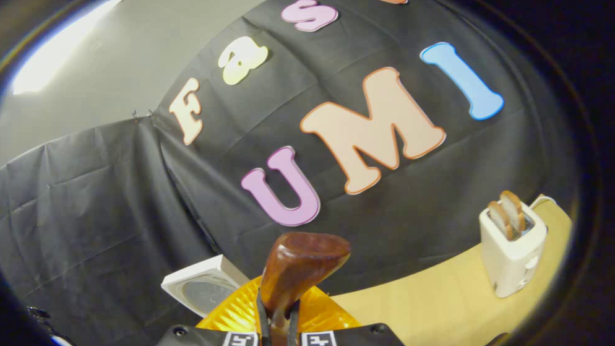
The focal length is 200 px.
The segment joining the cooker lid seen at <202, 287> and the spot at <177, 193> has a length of 59.8 cm.
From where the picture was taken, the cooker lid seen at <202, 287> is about 31.8 cm away.
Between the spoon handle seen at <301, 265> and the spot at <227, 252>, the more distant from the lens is the spot at <227, 252>.
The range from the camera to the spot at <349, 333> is 5.7 cm.
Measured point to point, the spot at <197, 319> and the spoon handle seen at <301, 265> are 107.3 cm apart.
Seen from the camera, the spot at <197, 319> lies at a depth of 61.0 cm.
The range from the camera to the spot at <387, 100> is 51.8 cm.
